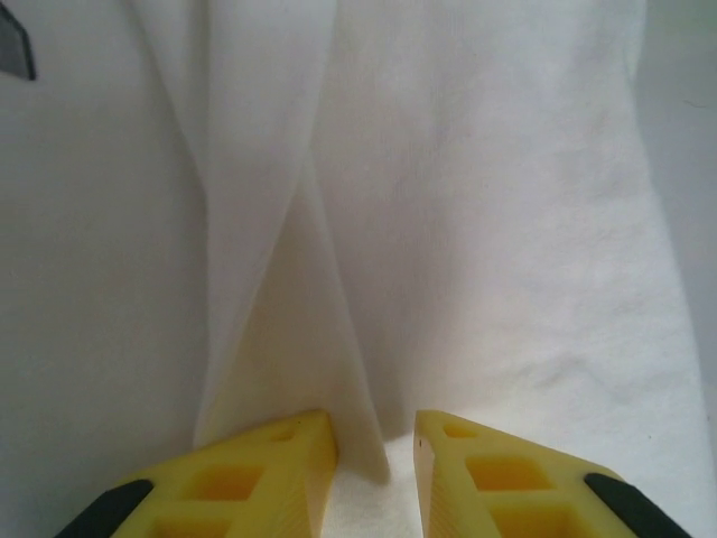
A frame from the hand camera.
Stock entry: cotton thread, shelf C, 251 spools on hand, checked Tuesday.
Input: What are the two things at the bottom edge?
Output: Yellow gripper fingers
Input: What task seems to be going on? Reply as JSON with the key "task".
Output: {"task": "handling a piece of white cloth, perhaps to fold or straighten it"}
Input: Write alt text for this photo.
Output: Two yellow gripper fingers are poised over a creased white cloth.
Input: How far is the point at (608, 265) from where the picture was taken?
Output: About 12.2 cm.
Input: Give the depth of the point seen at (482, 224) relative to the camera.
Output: About 10.2 cm.
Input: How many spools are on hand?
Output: There are 251 spools of cotton thread on hand.
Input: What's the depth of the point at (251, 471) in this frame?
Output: About 7.1 cm.
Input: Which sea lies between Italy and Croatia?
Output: The Adriatic Sea lies between Italy and Croatia.
